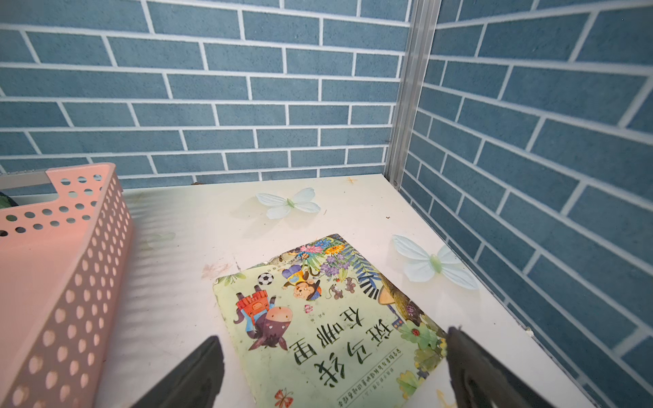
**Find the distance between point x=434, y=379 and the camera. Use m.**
That's 0.190 m.

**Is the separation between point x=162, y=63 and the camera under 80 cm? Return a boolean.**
true

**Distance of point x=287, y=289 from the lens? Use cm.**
Looks like 25.3 cm.

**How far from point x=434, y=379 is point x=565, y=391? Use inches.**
They're about 4.5 in apart.

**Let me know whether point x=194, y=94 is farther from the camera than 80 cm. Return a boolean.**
false

